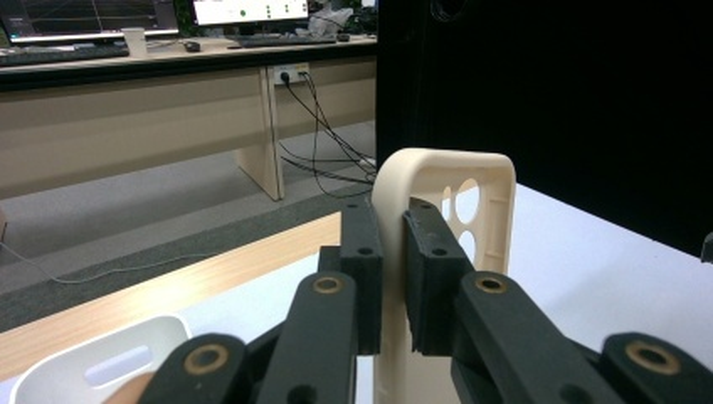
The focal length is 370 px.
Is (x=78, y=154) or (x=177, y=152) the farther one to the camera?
(x=177, y=152)

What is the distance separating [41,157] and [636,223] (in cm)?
188.1

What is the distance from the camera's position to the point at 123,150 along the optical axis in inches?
54.68

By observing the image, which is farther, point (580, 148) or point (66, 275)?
point (66, 275)

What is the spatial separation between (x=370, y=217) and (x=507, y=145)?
50.84 inches

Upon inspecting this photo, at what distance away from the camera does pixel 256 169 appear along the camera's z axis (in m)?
1.968

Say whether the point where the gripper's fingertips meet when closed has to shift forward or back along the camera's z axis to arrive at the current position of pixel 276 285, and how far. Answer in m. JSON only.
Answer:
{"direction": "forward", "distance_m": 0.309}

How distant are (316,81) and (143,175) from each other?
1216 millimetres

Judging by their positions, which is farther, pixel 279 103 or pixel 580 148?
pixel 279 103

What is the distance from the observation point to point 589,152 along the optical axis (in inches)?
40.64

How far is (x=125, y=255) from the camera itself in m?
1.505

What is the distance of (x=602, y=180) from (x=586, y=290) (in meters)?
0.763

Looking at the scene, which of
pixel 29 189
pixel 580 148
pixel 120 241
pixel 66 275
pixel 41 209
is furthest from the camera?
pixel 41 209

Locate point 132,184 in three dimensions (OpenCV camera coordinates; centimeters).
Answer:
(-124.8, -9.8, 203.6)

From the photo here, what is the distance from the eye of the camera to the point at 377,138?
1542 millimetres

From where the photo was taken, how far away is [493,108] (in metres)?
1.257

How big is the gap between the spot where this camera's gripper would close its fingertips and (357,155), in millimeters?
2229

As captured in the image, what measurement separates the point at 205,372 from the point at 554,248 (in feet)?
1.710

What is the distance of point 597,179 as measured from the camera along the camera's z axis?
103.3cm

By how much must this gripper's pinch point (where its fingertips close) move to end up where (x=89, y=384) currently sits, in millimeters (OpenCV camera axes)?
(-179, 110, 118)

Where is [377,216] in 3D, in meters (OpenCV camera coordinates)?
(0.007, 0.004, 0.105)

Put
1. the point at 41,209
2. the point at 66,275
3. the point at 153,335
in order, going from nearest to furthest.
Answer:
the point at 153,335
the point at 66,275
the point at 41,209

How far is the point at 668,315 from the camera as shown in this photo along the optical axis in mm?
385

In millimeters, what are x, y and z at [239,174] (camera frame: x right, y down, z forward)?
(-679, -164, 2164)

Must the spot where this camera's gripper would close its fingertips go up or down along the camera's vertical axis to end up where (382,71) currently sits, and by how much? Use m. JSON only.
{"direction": "up", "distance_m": 0.508}

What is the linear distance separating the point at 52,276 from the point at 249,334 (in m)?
1.479

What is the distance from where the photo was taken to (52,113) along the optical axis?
121.4cm
